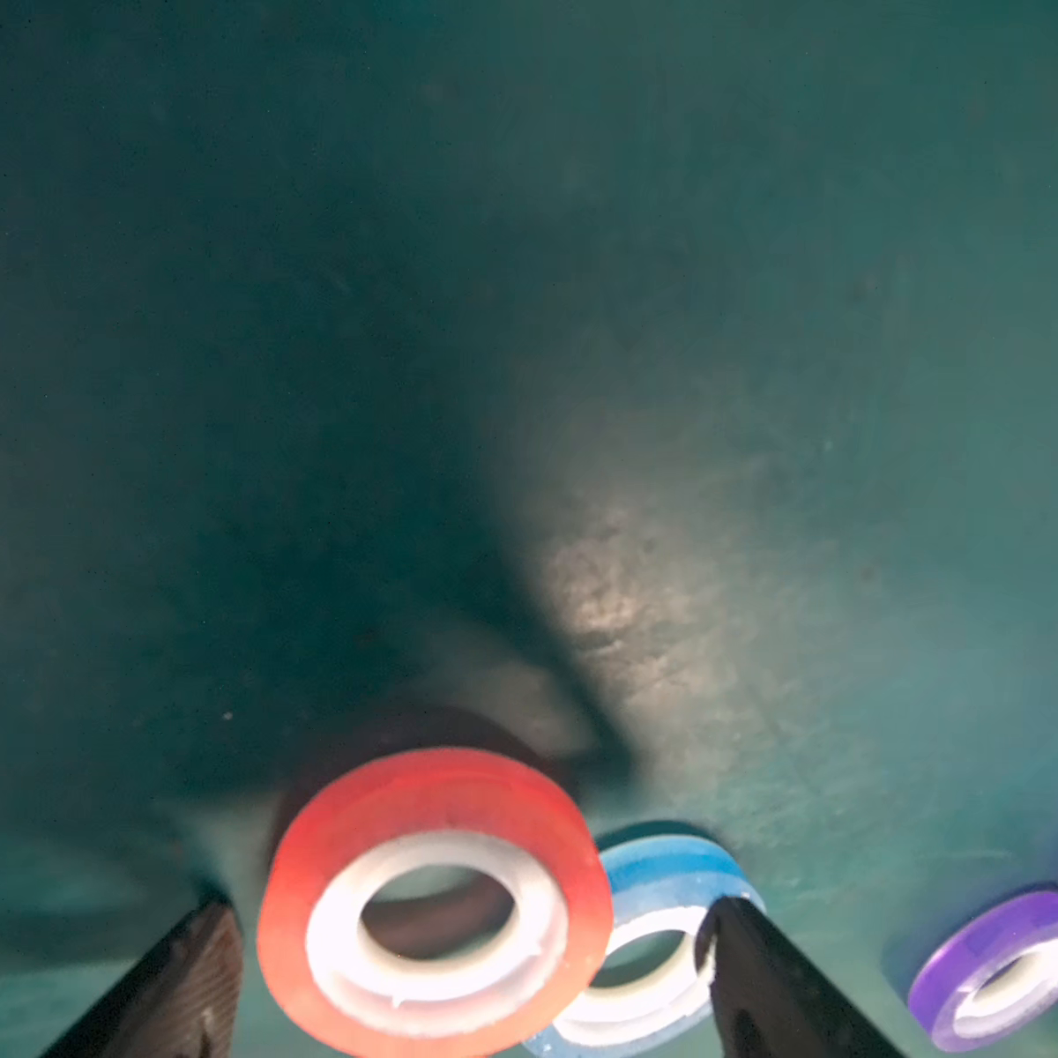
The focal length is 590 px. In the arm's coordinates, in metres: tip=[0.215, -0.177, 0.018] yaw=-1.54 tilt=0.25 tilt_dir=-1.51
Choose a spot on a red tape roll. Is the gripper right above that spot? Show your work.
Red tape roll: at (430, 806)
Where the gripper would land: (471, 865)
Offset right in the image ≈ -0.007 m
Offset up in the image ≈ 0.020 m
Image right, in the arm's axes = (cos(yaw), sin(yaw)) = (cos(-1.54), sin(-1.54)) = (0.031, -1.000)
Image up, in the arm's axes = (-sin(yaw), cos(yaw)) = (1.000, 0.031)
Move = offset right × image right + offset up × image up = -0.007 × (0.031, -1.000) + 0.020 × (1.000, 0.031) = (0.020, 0.008) m
Goal = tip + move = (0.215, -0.177) + (0.020, 0.008) = (0.235, -0.169) m
Distance to move = √(0.020² + 0.008²) = 0.022 m
Lined up (within 0.02 m)? 0.022 ≥ 0.02, so no
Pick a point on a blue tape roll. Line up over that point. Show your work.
Blue tape roll: at (672, 872)
Where the gripper would land: (471, 865)
Offset right in the image ≈ 0.037 m
Offset up in the image ≈ -0.009 m
Image right, in the arm's axes = (cos(yaw), sin(yaw)) = (cos(-1.54), sin(-1.54)) = (0.031, -1.000)
Image up, in the arm's axes = (-sin(yaw), cos(yaw)) = (1.000, 0.031)
Move = offset right × image right + offset up × image up = 0.037 × (0.031, -1.000) + (-0.009) × (1.000, 0.031) = (-0.008, -0.037) m
Goal = tip + move = (0.215, -0.177) + (-0.008, -0.037) = (0.207, -0.214) m
Distance to move = √((-0.008)² + (-0.037)²) = 0.038 m
Lined up before moving (within 0.02 m)? 0.038 ≥ 0.02, so no
